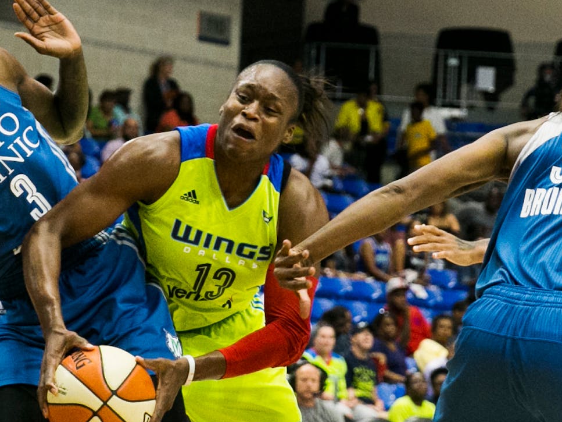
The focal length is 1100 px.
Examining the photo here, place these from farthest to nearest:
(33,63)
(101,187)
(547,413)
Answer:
1. (33,63)
2. (101,187)
3. (547,413)

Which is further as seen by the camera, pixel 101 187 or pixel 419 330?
pixel 419 330

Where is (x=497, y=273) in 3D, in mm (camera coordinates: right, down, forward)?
(656, 191, 3365)

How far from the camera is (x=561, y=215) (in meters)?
3.26

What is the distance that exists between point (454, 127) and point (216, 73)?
3.89 meters

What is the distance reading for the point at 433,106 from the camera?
17185 mm

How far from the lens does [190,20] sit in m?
17.4

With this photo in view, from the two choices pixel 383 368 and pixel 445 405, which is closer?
pixel 445 405

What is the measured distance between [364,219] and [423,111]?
538 inches

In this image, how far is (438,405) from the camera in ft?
11.3

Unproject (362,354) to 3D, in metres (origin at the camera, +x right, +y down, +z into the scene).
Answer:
(0.73, 1.29, 9.91)

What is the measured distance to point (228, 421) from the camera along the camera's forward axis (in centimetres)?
451

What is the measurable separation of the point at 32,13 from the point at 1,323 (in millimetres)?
1221

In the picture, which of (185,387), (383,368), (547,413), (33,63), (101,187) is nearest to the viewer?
(547,413)

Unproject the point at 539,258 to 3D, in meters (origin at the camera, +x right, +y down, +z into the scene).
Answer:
(0.76, 0.14, 3.25)

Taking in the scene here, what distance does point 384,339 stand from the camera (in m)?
10.8

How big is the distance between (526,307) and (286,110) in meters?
1.31

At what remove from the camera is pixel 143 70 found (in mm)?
16633

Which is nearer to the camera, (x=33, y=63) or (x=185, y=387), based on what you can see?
(x=185, y=387)

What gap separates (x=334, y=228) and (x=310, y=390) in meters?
4.95

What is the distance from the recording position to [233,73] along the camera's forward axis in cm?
1801

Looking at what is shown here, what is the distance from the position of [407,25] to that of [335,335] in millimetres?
10822

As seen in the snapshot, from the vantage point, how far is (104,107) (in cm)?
1452
